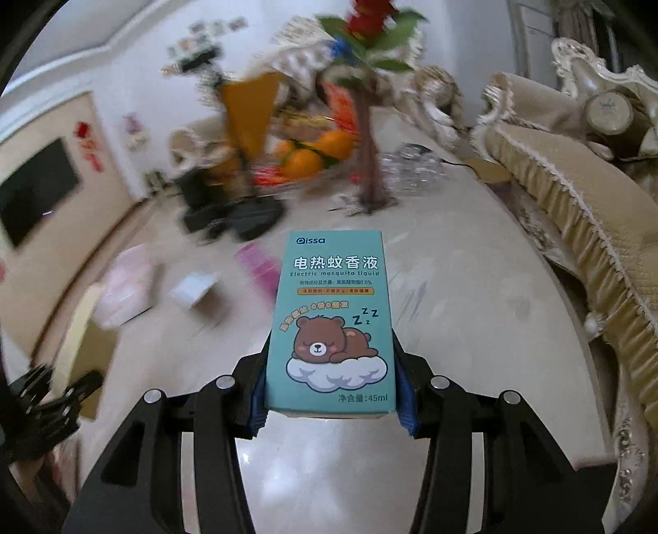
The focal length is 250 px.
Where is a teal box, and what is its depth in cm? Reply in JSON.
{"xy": [330, 360], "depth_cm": 8.8}
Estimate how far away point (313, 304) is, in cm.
10.1
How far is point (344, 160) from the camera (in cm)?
47.3
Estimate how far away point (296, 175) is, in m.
0.439
